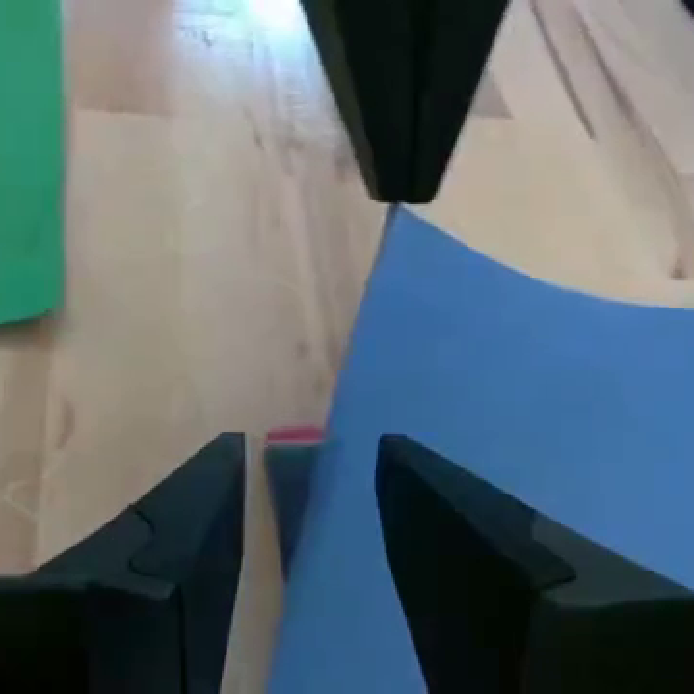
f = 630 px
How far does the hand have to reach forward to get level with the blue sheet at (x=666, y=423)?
11.4cm
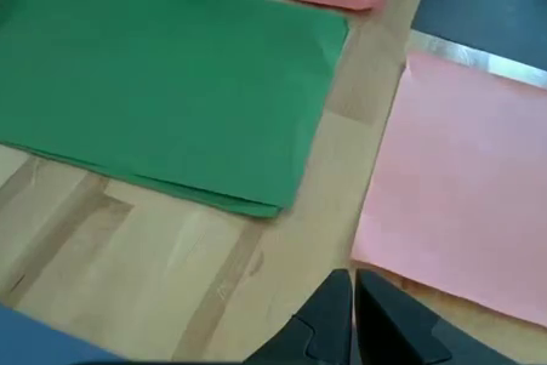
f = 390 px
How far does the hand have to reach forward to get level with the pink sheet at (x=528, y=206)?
17.8cm
